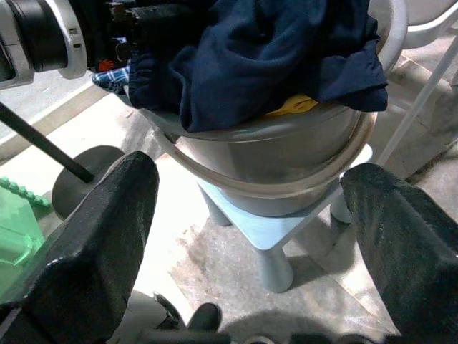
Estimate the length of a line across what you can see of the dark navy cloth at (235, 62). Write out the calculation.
True size ~ 19.0 cm
Endpoints: (130, 74), (376, 46)
Size in the image = sqrt((376 - 130)**2 + (74 - 46)**2) = 248 px
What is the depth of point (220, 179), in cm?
33.2
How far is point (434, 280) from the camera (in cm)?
6.1
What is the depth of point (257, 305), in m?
0.71
